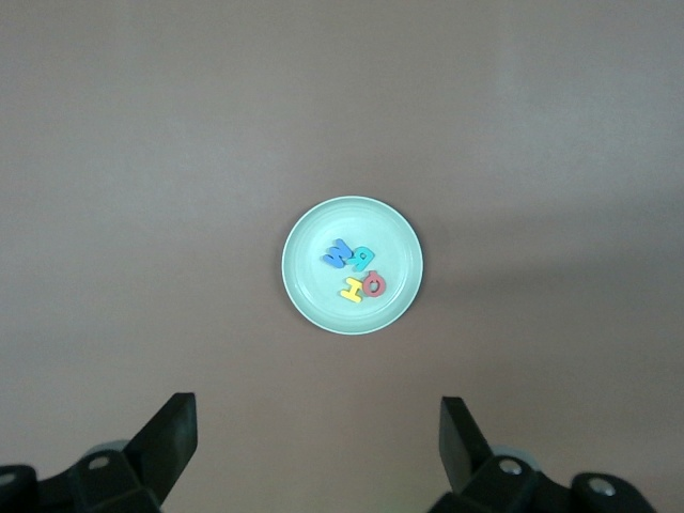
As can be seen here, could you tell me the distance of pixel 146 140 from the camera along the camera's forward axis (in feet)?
1.924

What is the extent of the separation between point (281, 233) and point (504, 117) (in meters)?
0.361

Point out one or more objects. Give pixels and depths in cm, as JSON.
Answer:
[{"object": "mint plate", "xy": [311, 305], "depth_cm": 61.1}]

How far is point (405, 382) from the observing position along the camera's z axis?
2.109 ft

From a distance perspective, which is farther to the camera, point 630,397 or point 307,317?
point 630,397

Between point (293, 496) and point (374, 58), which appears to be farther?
point (293, 496)

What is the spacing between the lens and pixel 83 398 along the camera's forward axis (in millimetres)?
642

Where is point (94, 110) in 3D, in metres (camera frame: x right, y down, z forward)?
(-0.354, -0.213, 0.580)

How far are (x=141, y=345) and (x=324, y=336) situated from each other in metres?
0.280

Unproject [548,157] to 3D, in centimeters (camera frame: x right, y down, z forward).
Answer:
(29.4, -14.9, 59.5)

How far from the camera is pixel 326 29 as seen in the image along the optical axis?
567mm

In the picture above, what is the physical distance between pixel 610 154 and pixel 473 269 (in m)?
0.256

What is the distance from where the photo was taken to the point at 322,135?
0.588 meters

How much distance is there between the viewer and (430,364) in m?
0.639

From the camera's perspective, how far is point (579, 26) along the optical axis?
1.868 feet

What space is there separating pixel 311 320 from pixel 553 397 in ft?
1.315

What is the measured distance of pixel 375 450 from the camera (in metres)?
0.659
